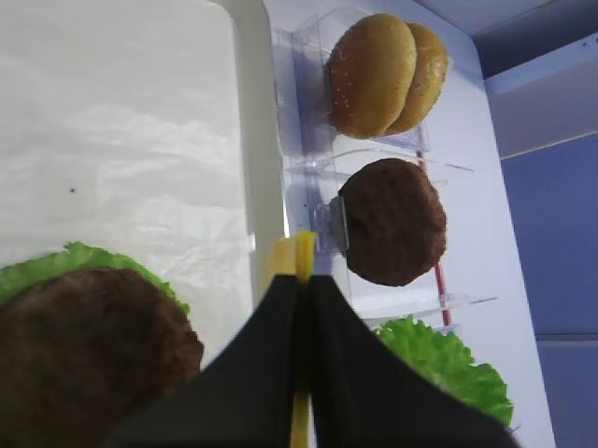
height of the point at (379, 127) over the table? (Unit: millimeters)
64 millimeters
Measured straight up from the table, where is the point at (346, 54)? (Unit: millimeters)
56 millimeters
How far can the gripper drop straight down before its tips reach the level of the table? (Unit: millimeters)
155 millimeters
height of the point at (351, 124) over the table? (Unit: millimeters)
43 millimeters
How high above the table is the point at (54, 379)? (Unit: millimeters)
47 millimeters
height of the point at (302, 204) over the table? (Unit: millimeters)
0 millimeters
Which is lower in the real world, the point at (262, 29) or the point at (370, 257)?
the point at (262, 29)
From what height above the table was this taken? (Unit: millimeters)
246 millimeters
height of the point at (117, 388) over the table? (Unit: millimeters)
47 millimeters
